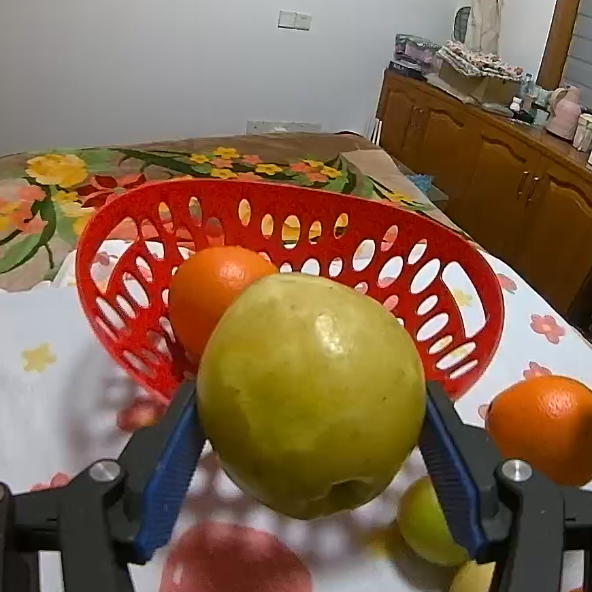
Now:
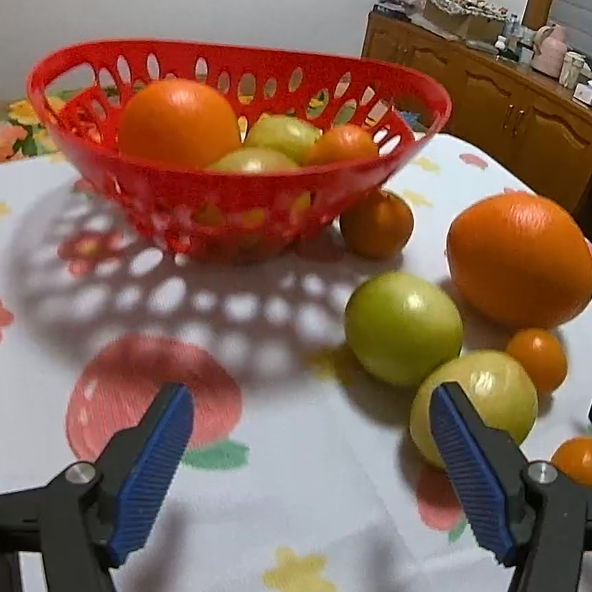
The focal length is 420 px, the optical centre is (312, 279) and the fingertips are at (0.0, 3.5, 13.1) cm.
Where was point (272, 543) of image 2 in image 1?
out of view
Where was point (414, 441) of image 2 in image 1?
out of view
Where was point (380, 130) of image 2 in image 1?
[427, 299]
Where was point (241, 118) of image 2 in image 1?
[285, 265]
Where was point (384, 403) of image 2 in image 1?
[426, 574]
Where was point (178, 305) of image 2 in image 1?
[243, 493]
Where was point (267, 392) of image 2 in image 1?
[331, 572]
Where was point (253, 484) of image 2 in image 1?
out of view
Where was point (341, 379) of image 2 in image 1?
[392, 556]
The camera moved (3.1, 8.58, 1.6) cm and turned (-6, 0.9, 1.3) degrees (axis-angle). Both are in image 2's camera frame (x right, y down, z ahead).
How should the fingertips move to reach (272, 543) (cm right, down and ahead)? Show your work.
Same point in image 1: out of view, so can't triangulate
Estimated depth ≈ 13.4 cm
Right of the camera ≈ -1.5 cm
Down from the camera ≈ 9.9 cm
Offset = (right, down, depth) - fingertips = (-1.5, 9.9, 13.4) - (0.0, 3.5, 13.1) = (-1.5, 6.4, 0.3) cm
Between the fingers? no
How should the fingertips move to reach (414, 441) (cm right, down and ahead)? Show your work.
Same point in image 1: out of view, so can't triangulate
Estimated depth ≈ 16.1 cm
Right of the camera ≈ 4.2 cm
Down from the camera ≈ 6.7 cm
Offset = (right, down, depth) - fingertips = (4.2, 6.7, 16.1) - (0.0, 3.5, 13.1) = (4.2, 3.2, 3.0) cm
Between the fingers? no
